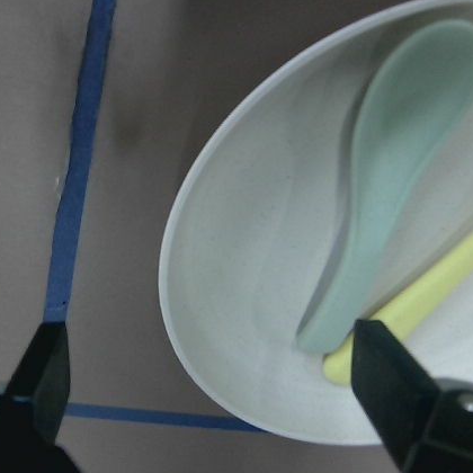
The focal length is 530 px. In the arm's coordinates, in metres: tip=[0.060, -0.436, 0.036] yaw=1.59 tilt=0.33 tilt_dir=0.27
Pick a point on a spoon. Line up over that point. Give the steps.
Spoon: pixel (427, 82)
Spot straight below the gripper: (192, 241)
Error right in the image ≈ 0.082 m
Error up in the image ≈ 0.058 m
Image right, in the arm's axes = (cos(yaw), sin(yaw)) = (cos(1.59), sin(1.59)) = (-0.019, 1.000)
Image up, in the arm's axes = (-sin(yaw), cos(yaw)) = (-1.000, -0.019)
Move = error right * image right + error up * image up = 0.082 * (-0.019, 1.000) + 0.058 * (-1.000, -0.019) = (-0.060, 0.081) m
Target = tip + move = (0.060, -0.436) + (-0.060, 0.081) = (0.000, -0.355) m
Distance to move = sqrt((-0.060)^2 + 0.081^2) = 0.101 m
Lined up before moving (within 0.02 m)? 0.101 >= 0.02, so no
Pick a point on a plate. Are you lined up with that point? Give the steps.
Plate: pixel (257, 216)
Spot straight below the gripper: (192, 241)
Error right in the image ≈ 0.027 m
Error up in the image ≈ 0.003 m
Image right, in the arm's axes = (cos(yaw), sin(yaw)) = (cos(1.59), sin(1.59)) = (-0.019, 1.000)
Image up, in the arm's axes = (-sin(yaw), cos(yaw)) = (-1.000, -0.019)
Move = error right * image right + error up * image up = 0.027 * (-0.019, 1.000) + 0.003 * (-1.000, -0.019) = (-0.004, 0.027) m
Target = tip + move = (0.060, -0.436) + (-0.004, 0.027) = (0.056, -0.409) m
Distance to move = sqrt((-0.004)^2 + 0.027^2) = 0.027 m
Lined up (within 0.02 m)? 0.027 >= 0.02, so no
